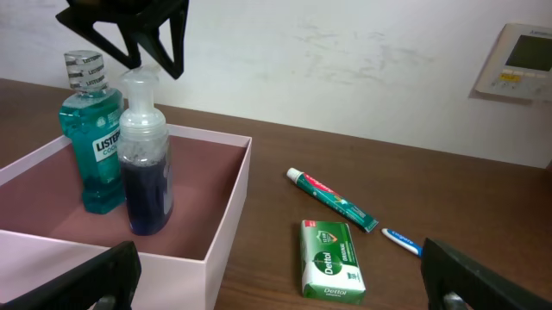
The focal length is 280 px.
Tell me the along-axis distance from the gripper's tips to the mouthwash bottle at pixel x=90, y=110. around 18.6cm
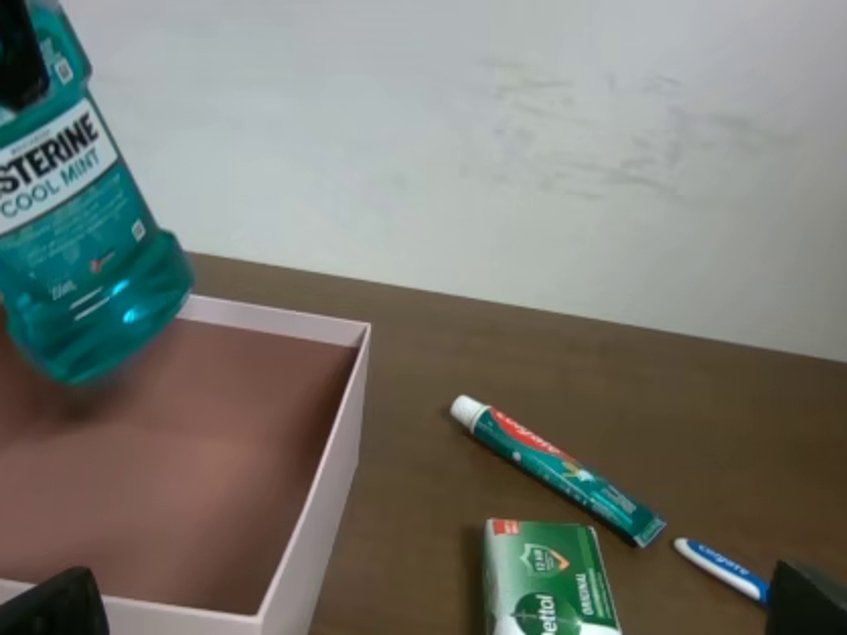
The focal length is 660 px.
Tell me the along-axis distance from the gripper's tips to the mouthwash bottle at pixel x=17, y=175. around 15.3cm
